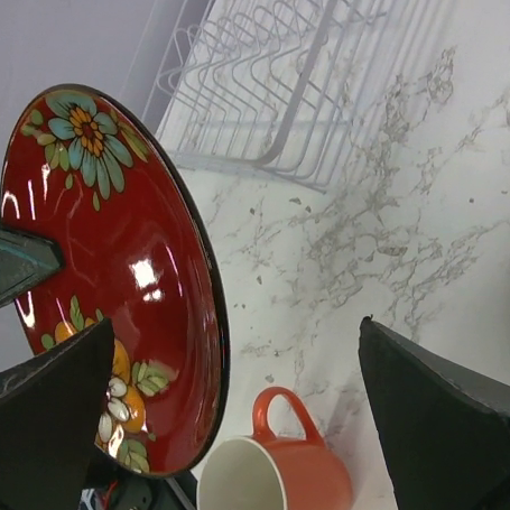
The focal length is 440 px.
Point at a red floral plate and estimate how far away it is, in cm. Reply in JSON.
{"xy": [90, 184], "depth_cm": 17.9}
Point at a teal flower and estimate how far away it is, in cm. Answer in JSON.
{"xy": [98, 154], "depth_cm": 16.7}
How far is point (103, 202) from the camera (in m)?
0.18
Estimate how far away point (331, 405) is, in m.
0.38
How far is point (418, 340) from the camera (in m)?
0.34
